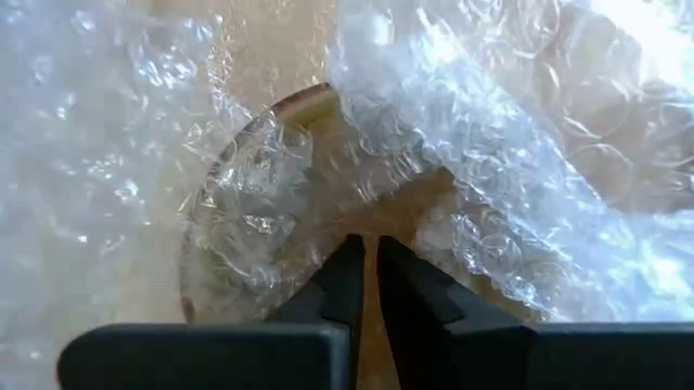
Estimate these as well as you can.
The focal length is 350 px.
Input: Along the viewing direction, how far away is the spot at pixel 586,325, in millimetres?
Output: 37 millimetres.
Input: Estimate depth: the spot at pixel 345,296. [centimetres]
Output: 6.7 centimetres.
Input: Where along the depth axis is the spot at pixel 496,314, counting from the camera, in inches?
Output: 2.4 inches.
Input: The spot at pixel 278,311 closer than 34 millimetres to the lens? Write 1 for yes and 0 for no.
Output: 0
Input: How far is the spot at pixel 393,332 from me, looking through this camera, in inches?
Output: 3.4 inches.
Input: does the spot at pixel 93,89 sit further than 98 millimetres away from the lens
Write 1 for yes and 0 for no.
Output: 1
